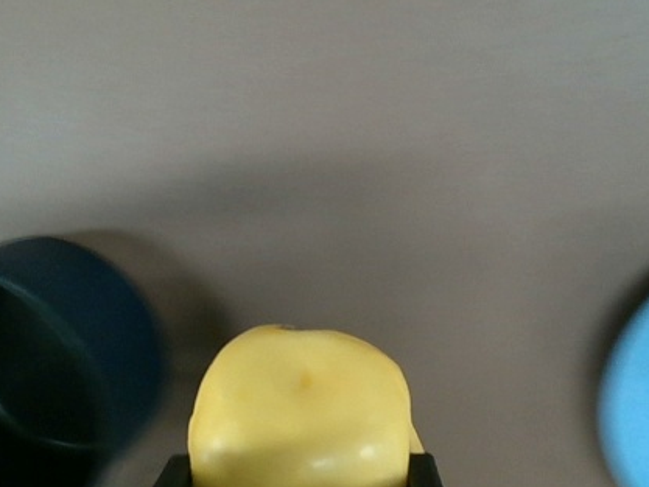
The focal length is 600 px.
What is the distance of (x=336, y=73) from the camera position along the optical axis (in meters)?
0.33

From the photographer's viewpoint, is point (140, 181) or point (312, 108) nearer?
point (312, 108)

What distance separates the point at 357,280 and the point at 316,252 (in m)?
0.03

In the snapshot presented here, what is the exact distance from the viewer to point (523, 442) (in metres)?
0.36

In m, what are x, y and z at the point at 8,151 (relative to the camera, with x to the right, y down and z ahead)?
(-0.197, -0.057, 0.381)

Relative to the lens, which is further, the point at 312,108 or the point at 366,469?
the point at 312,108

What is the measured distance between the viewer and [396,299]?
0.35 m

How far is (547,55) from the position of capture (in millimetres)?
306

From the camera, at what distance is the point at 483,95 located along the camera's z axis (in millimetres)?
317

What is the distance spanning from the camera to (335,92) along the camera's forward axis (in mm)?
332

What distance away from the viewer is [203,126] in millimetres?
352

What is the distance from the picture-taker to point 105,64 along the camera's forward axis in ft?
1.17

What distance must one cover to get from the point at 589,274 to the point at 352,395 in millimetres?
224

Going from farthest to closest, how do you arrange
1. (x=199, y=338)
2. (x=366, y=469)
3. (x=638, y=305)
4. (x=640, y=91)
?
(x=199, y=338) → (x=638, y=305) → (x=640, y=91) → (x=366, y=469)

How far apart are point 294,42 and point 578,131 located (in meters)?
0.16

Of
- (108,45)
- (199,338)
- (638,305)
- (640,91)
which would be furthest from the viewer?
(199,338)

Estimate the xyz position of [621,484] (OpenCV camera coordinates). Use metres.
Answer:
(0.171, 0.139, 0.335)

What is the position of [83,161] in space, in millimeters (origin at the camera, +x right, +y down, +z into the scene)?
(-147, -50, 373)

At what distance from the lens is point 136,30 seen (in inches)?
13.65

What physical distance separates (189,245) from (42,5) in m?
0.16

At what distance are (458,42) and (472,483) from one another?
0.26 m

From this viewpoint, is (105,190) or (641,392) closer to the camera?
(641,392)
